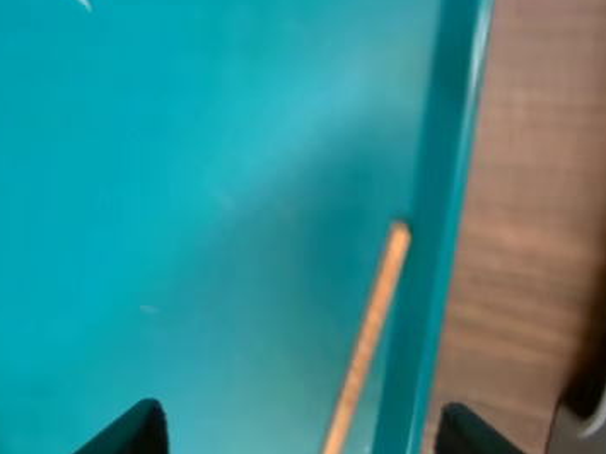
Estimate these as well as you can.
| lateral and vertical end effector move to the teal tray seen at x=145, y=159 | left by 6.3 centimetres, up by 0.3 centimetres |
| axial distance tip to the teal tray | 14.3 centimetres |
